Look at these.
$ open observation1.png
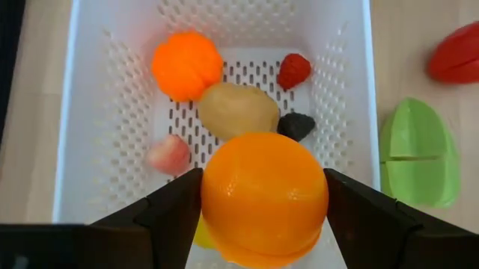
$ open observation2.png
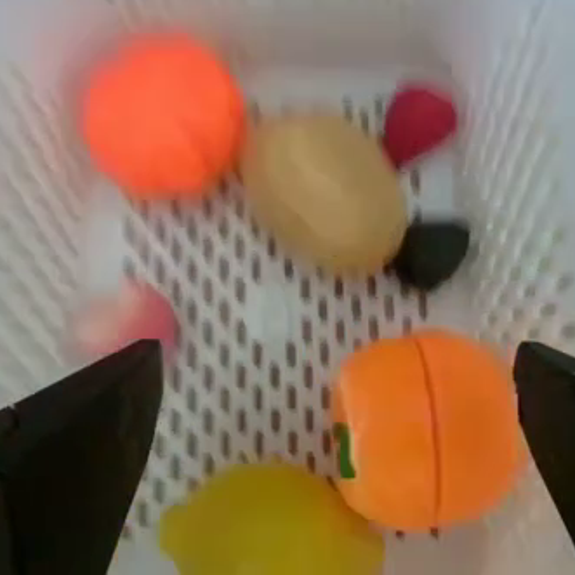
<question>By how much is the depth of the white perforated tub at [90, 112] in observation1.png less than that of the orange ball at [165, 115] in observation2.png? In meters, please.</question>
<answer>0.023 meters</answer>
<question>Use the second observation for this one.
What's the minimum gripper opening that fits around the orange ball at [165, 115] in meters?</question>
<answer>approximately 0.046 meters</answer>
